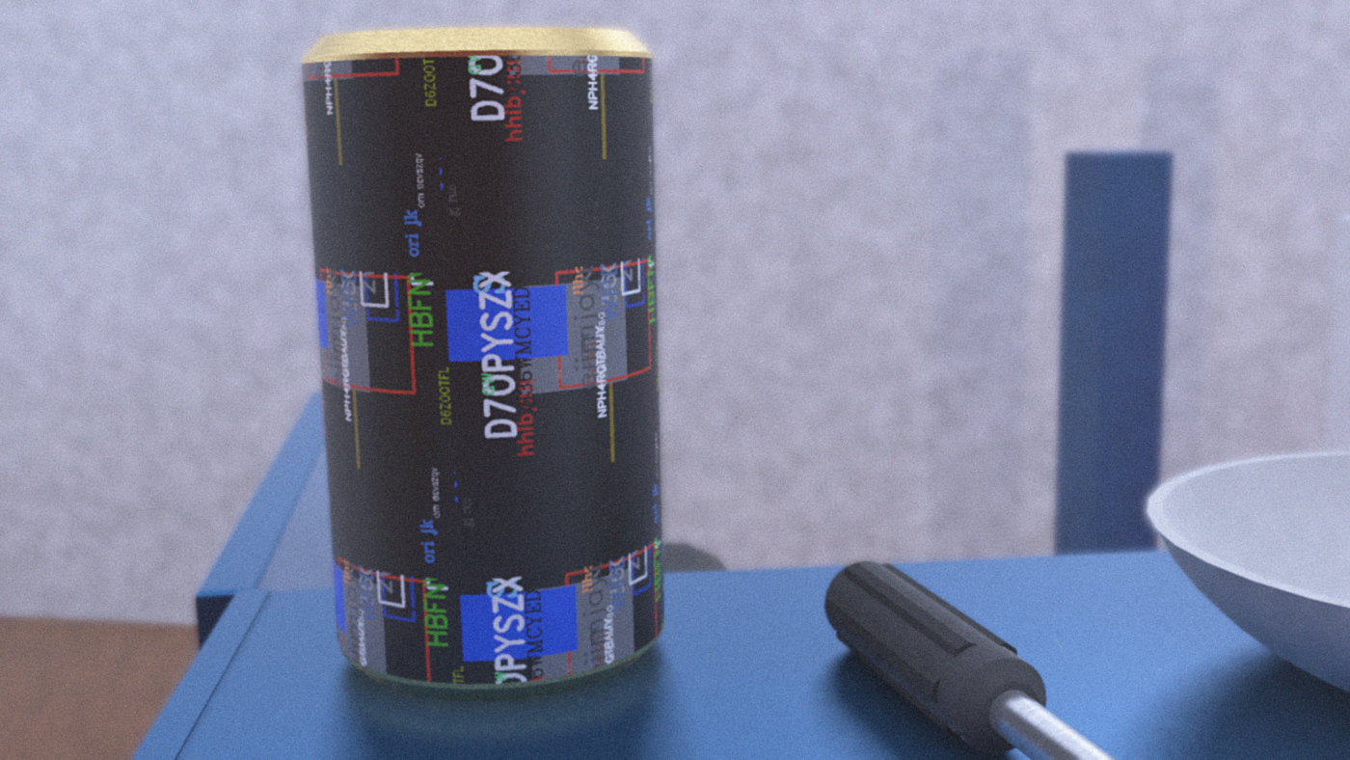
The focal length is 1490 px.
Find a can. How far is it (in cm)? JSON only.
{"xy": [488, 353], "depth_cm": 26.0}
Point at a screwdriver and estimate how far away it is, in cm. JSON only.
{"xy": [948, 665], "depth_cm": 25.1}
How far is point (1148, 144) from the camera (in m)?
3.587
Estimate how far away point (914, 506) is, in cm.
385.4
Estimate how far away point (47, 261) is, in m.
4.184
